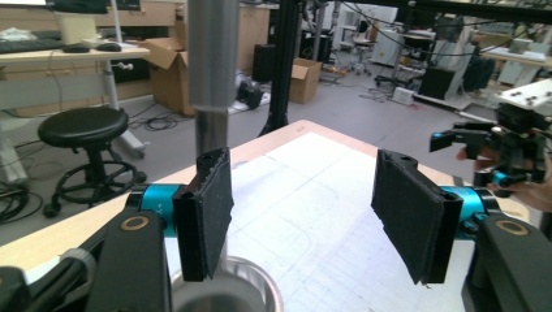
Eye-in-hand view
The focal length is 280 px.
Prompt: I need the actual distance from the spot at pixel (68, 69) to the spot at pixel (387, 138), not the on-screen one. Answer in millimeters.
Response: 2348 millimeters.

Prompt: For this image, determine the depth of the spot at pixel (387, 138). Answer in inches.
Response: 95.7 inches.

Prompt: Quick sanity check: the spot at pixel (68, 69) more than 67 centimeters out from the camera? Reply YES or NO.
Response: YES.

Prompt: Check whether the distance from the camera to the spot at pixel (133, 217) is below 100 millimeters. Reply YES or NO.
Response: YES.

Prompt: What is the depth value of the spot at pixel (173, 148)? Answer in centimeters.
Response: 189.7 centimeters.

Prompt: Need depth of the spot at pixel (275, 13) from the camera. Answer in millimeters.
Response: 3538 millimeters.

